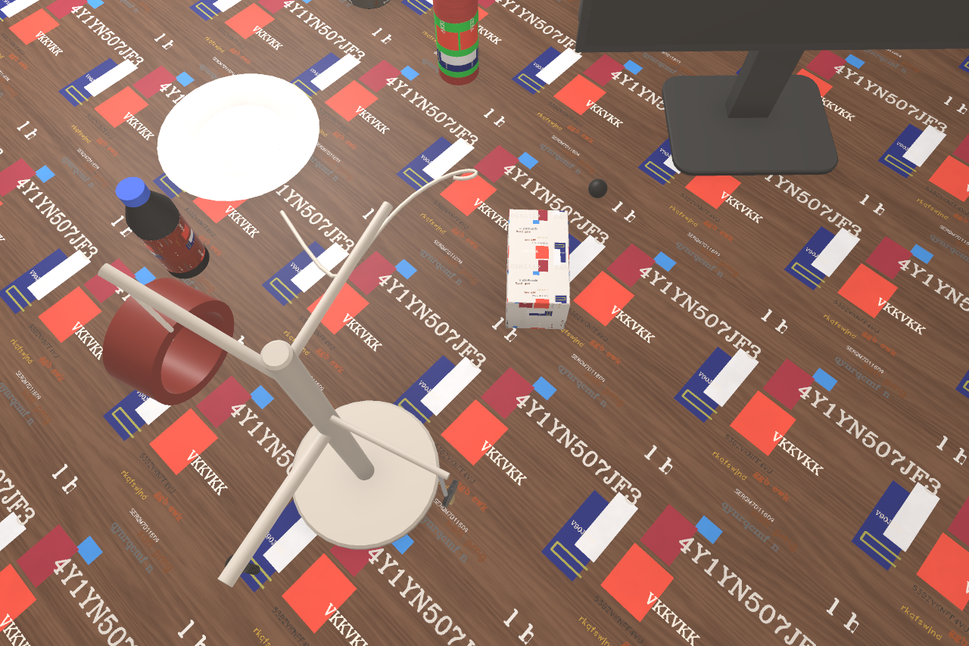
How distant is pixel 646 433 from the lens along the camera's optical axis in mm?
752

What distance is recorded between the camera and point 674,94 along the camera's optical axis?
0.94 metres

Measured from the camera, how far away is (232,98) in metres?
0.95

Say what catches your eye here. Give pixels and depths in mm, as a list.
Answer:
- key (450, 494): 599 mm

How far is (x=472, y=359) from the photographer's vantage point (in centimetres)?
79.0

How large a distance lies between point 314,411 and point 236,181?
508 mm

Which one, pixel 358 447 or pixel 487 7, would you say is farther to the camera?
pixel 487 7

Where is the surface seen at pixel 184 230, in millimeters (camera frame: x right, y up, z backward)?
(-346, 107, -778)

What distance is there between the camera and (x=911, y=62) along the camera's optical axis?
3.216 ft

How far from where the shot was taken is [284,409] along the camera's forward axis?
0.77m

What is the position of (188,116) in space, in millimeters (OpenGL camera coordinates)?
(-408, 284, -928)

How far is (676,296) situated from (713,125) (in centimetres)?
27.0

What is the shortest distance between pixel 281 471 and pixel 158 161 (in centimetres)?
47.3

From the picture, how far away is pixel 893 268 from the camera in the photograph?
838 millimetres

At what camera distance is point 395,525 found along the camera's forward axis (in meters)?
0.70

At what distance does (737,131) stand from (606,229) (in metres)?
0.24

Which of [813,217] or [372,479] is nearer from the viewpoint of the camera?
[372,479]

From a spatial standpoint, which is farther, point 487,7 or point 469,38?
point 487,7
